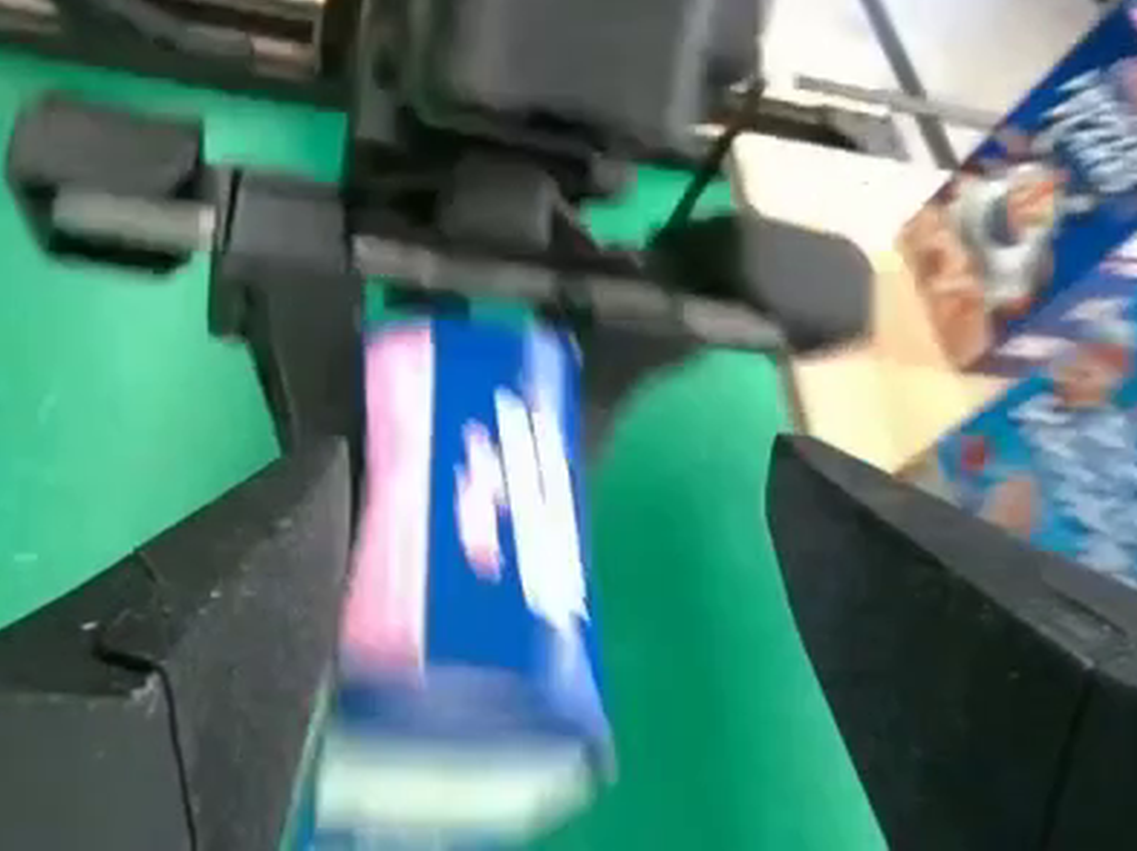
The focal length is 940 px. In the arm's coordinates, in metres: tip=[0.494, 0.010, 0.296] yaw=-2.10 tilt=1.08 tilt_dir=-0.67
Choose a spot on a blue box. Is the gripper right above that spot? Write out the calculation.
Blue box: pixel (463, 754)
Going straight down, the gripper lands at: (512, 595)
Offset right in the image ≈ -0.001 m
Offset up in the image ≈ -0.016 m
Image right, in the arm's axes = (cos(yaw), sin(yaw)) = (cos(-2.10), sin(-2.10)) = (-0.505, -0.863)
Image up, in the arm's axes = (-sin(yaw), cos(yaw)) = (0.863, -0.505)
Move = offset right · image right + offset up · image up = -0.001 · (-0.505, -0.863) + (-0.016) · (0.863, -0.505) = (-0.013, 0.009) m
Goal = tip + move = (0.494, 0.010) + (-0.013, 0.009) = (0.481, 0.019) m
Distance to move = √((-0.013)² + 0.009²) = 0.016 m
Lined up (within 0.02 m)? 0.016 < 0.02, so yes
